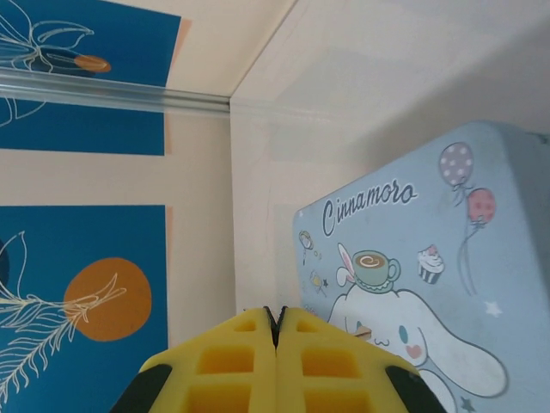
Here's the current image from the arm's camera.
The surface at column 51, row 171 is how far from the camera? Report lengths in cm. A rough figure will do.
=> 65 cm
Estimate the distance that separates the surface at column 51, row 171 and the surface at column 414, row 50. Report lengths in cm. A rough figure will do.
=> 67 cm
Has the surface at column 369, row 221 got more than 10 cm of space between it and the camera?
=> yes
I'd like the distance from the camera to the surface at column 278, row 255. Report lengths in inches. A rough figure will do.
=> 19 in
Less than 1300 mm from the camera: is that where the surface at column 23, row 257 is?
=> yes
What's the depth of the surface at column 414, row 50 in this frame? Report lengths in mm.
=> 249 mm
